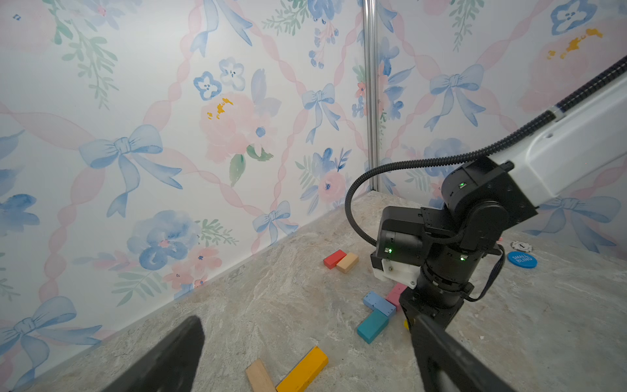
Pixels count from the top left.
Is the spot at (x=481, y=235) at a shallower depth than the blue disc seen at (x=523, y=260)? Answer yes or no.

Yes.

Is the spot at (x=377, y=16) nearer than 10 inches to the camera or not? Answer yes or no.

No.

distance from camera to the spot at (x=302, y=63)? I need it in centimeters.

68.7 centimeters.

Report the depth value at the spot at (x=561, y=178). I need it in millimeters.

206 millimeters.

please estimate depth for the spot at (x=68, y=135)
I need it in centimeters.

42.1 centimeters.

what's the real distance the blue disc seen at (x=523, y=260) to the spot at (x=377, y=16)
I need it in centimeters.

80.9 centimeters.

